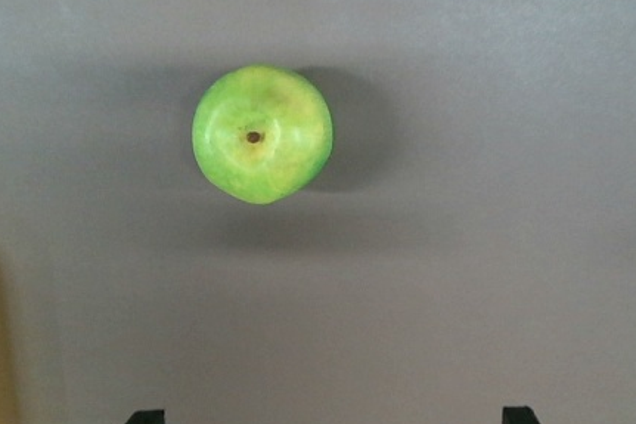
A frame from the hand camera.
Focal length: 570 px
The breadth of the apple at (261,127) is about 3.1 inches.
